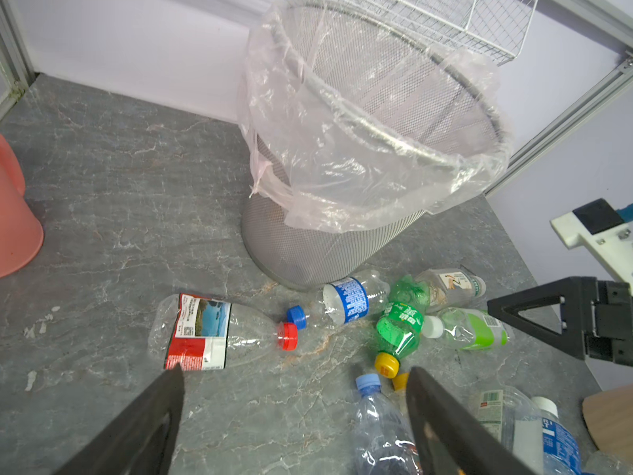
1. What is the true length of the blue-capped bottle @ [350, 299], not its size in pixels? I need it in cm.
15.9
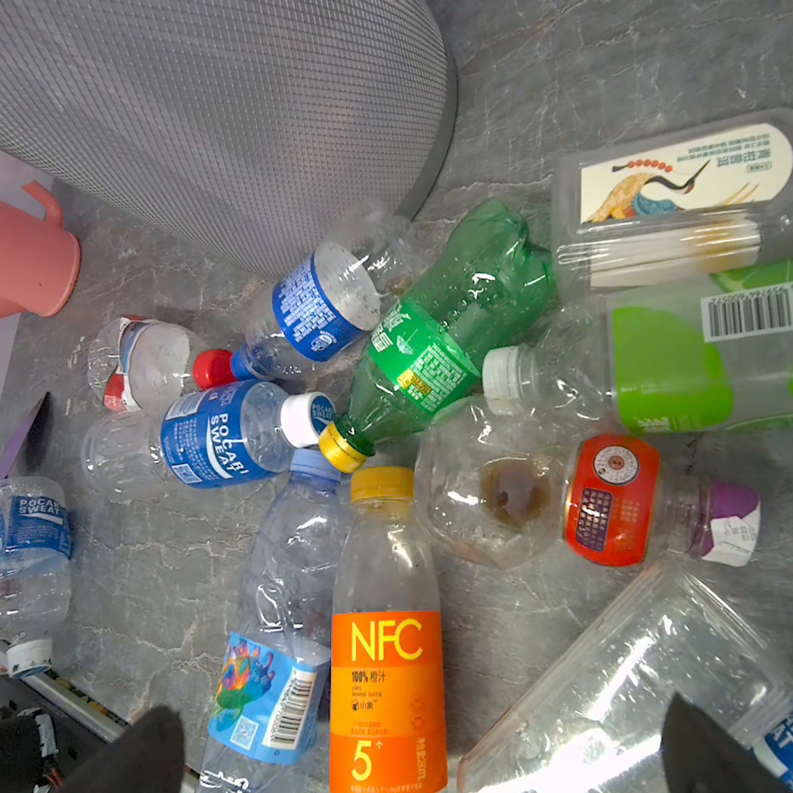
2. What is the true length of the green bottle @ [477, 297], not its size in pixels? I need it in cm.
15.5
